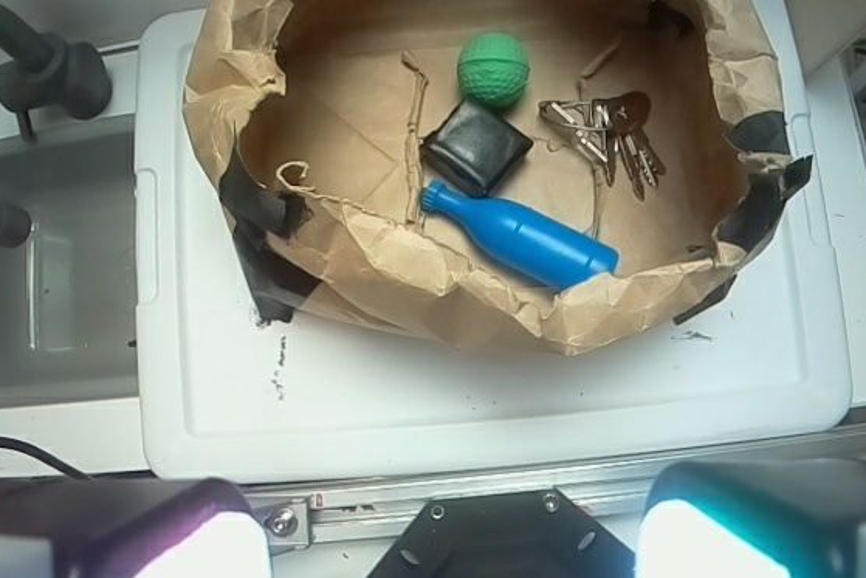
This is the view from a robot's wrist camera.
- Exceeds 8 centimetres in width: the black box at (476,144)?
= No
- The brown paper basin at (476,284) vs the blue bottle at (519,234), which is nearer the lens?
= brown paper basin
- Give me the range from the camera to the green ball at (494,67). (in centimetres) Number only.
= 26.9
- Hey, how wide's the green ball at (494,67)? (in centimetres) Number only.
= 3.9
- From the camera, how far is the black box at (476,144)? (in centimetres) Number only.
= 27.9
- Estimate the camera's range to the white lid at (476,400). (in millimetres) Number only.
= 288
